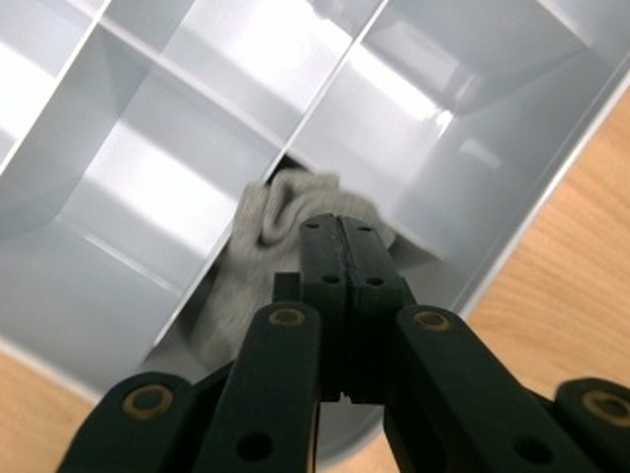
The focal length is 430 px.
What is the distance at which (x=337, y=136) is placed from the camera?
0.178m

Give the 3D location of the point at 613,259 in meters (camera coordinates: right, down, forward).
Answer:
(0.140, 0.011, 0.206)

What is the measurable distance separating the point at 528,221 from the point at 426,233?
0.045 meters

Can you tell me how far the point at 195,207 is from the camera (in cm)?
17.4

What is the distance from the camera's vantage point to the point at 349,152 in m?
0.180

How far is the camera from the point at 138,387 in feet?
0.185

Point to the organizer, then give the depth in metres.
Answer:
[79, 148], 0.149 metres

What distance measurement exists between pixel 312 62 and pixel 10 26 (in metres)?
0.115

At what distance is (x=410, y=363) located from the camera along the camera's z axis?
0.066 meters

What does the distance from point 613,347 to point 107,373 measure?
224 mm

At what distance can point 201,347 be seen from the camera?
0.464 ft

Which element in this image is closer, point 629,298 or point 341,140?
point 341,140

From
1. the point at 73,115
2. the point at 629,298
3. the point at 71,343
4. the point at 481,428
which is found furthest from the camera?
the point at 629,298

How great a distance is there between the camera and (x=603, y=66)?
11.5cm

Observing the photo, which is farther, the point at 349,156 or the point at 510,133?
the point at 349,156

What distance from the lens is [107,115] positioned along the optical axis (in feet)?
0.502

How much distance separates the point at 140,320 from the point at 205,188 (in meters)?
0.061

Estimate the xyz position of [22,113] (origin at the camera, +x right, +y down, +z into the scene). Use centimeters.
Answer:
(-11.3, -4.8, 16.0)
